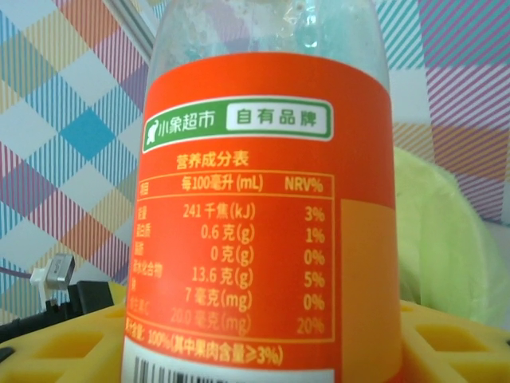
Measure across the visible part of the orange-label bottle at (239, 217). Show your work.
Physical span ≈ 5.3 cm
Endpoints: (135, 217), (394, 218)
Apparent span = sqrt((394 - 135)^2 + (218 - 217)^2) = 259 px
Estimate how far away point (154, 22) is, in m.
0.683
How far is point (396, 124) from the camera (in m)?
0.471
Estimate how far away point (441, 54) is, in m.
0.357
